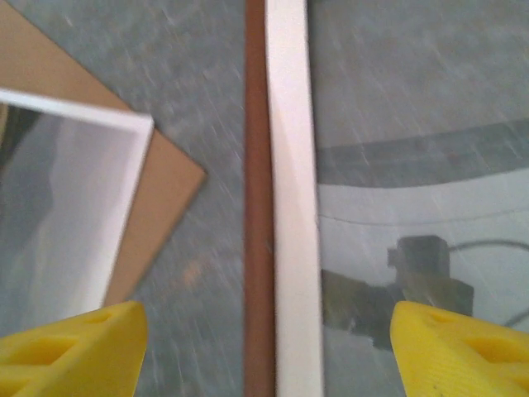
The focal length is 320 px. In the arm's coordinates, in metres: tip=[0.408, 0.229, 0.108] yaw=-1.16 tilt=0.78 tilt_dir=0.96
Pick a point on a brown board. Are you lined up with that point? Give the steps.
Brown board: pixel (35, 66)
Where the gripper would land if lowered vertically: (344, 290)
Error right in the picture: about -0.309 m
Error up in the picture: about 0.213 m
Picture right, in the arm's axes = (cos(yaw), sin(yaw)) = (cos(-1.16), sin(-1.16)) = (0.399, -0.917)
Picture up, in the arm's axes = (-sin(yaw), cos(yaw)) = (0.917, 0.399)
Move = error right * picture right + error up * picture up = -0.309 * (0.399, -0.917) + 0.213 * (0.917, 0.399) = (0.072, 0.368) m
New position = tip + move = (0.408, 0.229) + (0.072, 0.368) = (0.480, 0.597) m
Length of the move = sqrt(0.072^2 + 0.368^2) = 0.375 m
Lined up (within 0.02 m)? 0.375 >= 0.02, so no
